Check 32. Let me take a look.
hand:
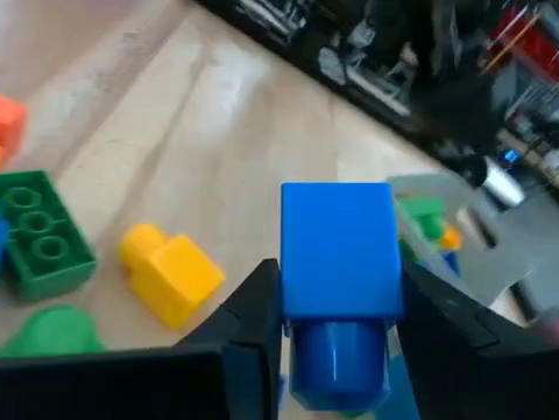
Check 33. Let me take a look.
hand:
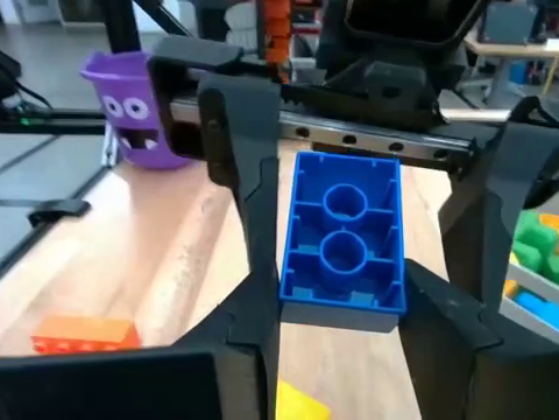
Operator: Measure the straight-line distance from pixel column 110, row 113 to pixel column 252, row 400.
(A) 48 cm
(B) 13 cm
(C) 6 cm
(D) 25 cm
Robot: A
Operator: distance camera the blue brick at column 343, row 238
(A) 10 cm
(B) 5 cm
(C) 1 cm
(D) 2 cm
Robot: A
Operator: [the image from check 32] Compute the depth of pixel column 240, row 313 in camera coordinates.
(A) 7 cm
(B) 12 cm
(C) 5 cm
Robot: A
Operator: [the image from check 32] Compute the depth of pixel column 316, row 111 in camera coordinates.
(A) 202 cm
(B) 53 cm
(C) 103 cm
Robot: B
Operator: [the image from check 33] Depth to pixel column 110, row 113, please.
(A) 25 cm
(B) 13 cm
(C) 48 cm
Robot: C
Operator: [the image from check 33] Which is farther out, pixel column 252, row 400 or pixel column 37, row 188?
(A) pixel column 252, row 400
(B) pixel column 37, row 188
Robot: B
